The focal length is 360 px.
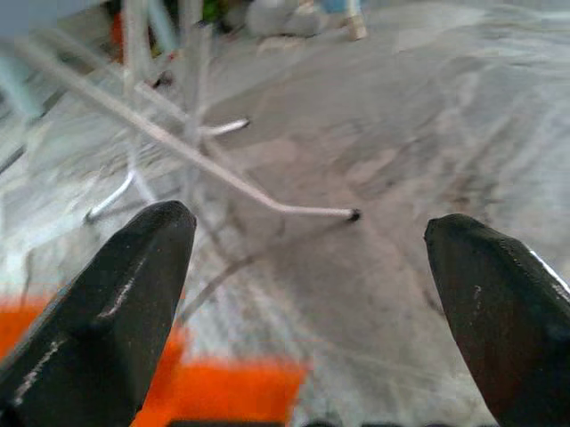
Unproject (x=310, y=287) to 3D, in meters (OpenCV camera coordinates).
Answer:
(0.071, 0.186, 0.876)

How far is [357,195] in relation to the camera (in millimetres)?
1005

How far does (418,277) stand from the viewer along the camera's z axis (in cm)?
84.2

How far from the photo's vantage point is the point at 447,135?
1.082 m

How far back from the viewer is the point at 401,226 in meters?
0.923

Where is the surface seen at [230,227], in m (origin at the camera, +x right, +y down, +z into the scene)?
(-0.141, 0.048, 1.026)

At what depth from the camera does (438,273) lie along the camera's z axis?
0.317 ft

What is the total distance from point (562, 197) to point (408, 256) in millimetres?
415

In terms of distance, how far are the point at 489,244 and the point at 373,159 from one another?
103.8cm

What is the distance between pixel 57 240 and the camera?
109.8 centimetres

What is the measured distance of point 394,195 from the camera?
0.983 metres

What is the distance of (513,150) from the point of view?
100.5cm

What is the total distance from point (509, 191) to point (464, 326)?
1008mm

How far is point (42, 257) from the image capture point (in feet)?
3.506

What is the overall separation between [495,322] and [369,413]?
74.6 cm

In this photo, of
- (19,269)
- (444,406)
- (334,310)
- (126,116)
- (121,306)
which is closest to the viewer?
(121,306)

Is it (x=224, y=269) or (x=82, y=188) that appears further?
(x=82, y=188)

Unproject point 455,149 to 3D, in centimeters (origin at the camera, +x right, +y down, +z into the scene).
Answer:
(50.2, -17.5, 104.4)

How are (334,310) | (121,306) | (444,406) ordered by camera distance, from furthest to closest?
(334,310) > (444,406) > (121,306)

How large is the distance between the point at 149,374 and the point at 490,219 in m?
0.981

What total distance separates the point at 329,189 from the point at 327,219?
0.101 m

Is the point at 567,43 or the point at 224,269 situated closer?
the point at 224,269

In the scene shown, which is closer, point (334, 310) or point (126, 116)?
point (126, 116)
